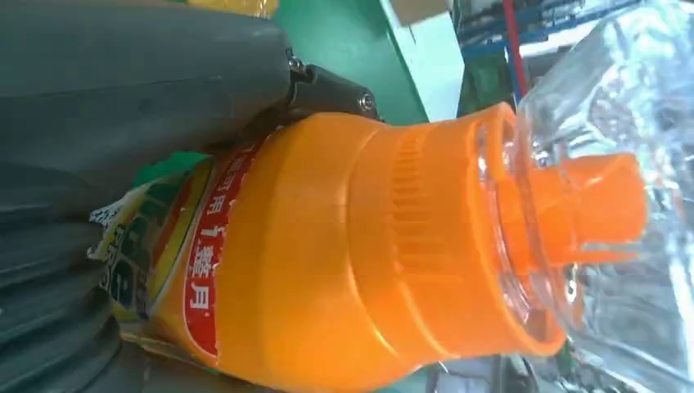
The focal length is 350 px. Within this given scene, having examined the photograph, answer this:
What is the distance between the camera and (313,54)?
51.6 centimetres

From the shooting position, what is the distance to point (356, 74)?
61.6cm
